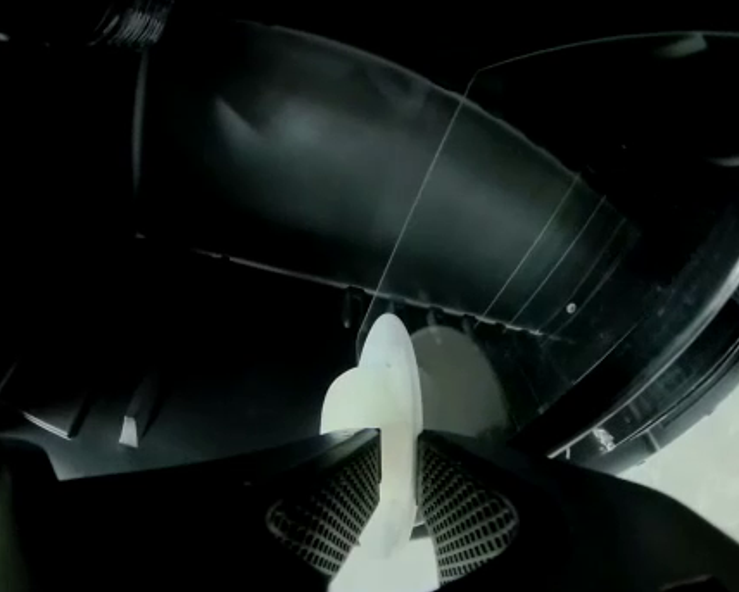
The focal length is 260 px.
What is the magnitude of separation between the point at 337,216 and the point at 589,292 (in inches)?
19.10

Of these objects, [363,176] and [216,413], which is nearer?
[216,413]

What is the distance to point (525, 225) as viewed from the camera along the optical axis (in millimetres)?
342

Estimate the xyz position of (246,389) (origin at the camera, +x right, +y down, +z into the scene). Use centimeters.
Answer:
(-11.7, 8.6, 22.8)

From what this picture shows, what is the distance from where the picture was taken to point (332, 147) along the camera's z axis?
27.6cm

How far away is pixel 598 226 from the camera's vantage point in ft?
1.120

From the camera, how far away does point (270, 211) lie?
31.4 cm

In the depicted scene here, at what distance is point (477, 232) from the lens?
0.347 metres

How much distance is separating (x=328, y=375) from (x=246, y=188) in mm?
240

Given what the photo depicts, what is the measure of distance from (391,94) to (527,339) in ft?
1.613

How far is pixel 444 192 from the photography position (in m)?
0.312

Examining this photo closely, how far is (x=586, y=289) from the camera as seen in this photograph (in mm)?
412

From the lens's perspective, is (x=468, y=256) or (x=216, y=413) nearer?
(x=216, y=413)

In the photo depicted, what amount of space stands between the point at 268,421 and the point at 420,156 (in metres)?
0.323

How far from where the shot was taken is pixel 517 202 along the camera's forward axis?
0.320m

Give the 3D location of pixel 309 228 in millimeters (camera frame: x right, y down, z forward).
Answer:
(-77, -87, 332)

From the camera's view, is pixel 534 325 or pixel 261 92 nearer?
pixel 261 92

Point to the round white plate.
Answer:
[392, 373]
